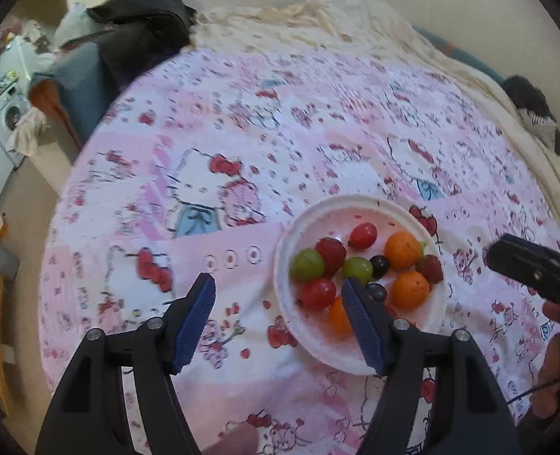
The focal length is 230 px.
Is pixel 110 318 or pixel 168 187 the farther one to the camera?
pixel 168 187

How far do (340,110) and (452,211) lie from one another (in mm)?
264

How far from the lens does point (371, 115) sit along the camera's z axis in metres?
0.37

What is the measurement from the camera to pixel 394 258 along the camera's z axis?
22.3 centimetres

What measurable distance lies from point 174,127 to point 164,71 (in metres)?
0.18

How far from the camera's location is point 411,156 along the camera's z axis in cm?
31.8

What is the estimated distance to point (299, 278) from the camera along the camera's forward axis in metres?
0.20

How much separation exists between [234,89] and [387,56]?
0.80 metres

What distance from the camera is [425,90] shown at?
503 mm

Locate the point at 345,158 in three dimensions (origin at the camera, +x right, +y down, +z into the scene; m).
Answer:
(0.096, -0.099, 0.308)

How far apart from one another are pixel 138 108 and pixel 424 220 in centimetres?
44.9

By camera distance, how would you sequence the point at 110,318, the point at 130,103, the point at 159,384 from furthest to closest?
1. the point at 130,103
2. the point at 110,318
3. the point at 159,384

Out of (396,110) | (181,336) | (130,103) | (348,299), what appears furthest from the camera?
(396,110)

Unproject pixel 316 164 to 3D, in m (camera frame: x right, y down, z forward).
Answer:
(0.050, -0.085, 0.295)

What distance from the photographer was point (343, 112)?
37.1cm

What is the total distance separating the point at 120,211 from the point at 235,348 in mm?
188

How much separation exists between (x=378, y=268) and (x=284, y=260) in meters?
0.10

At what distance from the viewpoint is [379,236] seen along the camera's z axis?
25.5 centimetres

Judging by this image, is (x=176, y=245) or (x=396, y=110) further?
(x=396, y=110)

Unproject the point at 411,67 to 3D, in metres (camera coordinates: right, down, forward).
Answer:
(0.543, -0.649, 0.638)

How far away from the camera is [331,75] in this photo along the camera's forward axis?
1.488 ft

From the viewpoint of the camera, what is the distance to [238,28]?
0.74m
